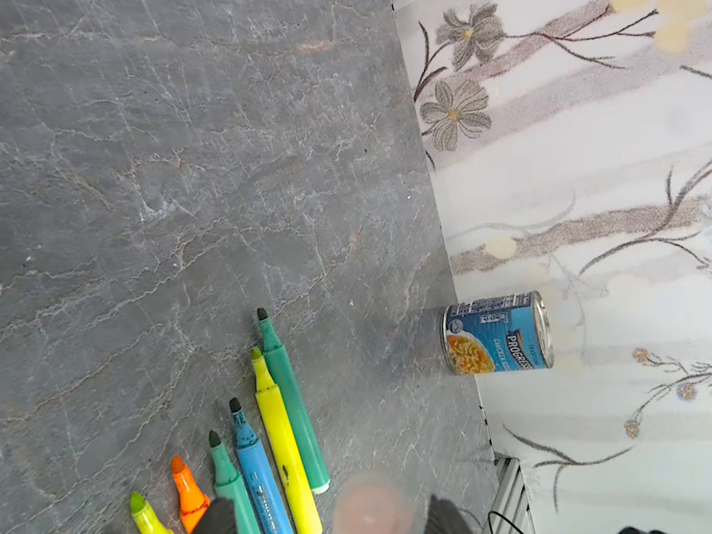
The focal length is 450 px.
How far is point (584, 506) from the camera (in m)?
0.67
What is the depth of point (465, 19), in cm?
66.4
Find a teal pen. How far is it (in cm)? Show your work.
Position in the image: (274, 348)
Edges: (259, 308), (323, 491)
Size in pixels = √((323 - 259)² + (491 - 308)²) = 194 px
Actual size ≈ 12.0 cm
Distance from the camera = focal length × actual size / size in pixels = 450 × 12.0 / 194 = 27.8 cm
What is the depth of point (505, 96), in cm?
65.0
